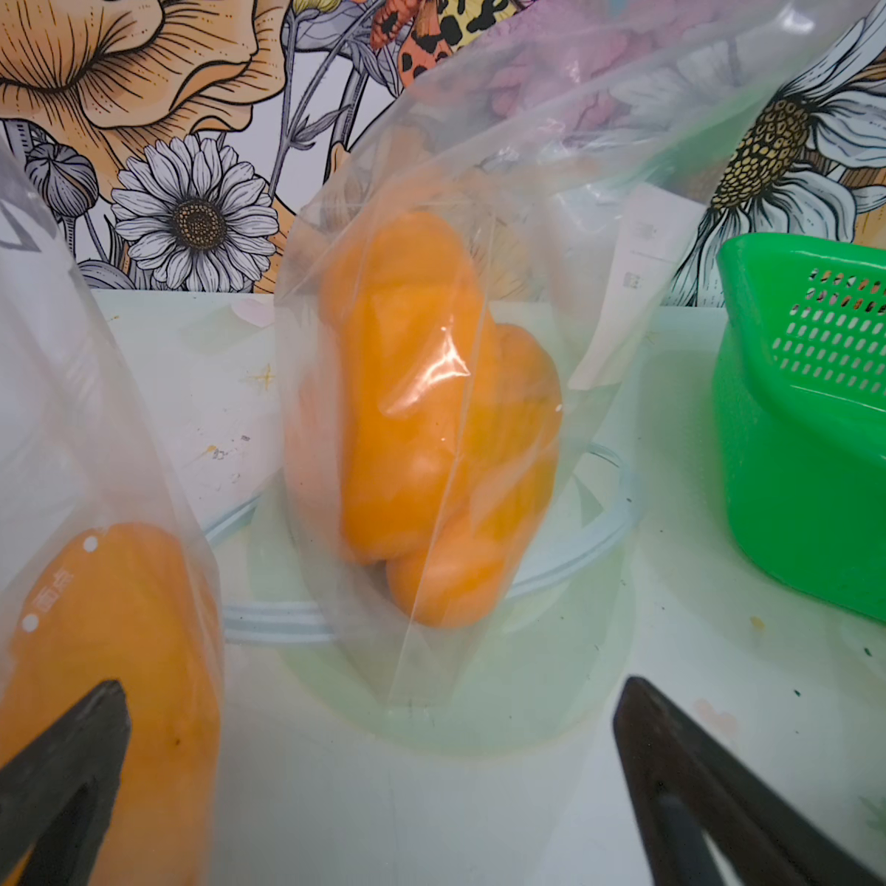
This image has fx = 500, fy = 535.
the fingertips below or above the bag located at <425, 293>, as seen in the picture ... below
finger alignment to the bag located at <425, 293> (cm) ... right by 1.5 and up by 5.1
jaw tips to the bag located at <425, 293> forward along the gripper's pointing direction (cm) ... 10.2
